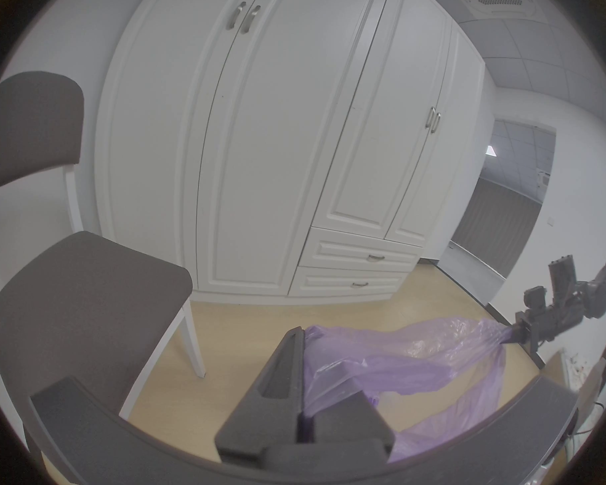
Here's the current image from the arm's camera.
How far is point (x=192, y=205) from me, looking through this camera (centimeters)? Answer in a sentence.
The depth of point (x=192, y=205) is 48.3 centimeters.
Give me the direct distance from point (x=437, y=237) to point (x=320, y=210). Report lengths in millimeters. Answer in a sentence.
The distance from point (x=437, y=237) to point (x=320, y=210) is 2100 millimeters.
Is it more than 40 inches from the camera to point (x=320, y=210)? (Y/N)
N
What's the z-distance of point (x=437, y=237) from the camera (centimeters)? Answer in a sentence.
The distance from the camera to point (x=437, y=237) is 187.5 centimeters.
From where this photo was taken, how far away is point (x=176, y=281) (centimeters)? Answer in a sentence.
Measured from the camera, point (x=176, y=281) is 24.5 centimeters away.
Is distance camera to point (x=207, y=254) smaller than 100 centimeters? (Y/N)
Y
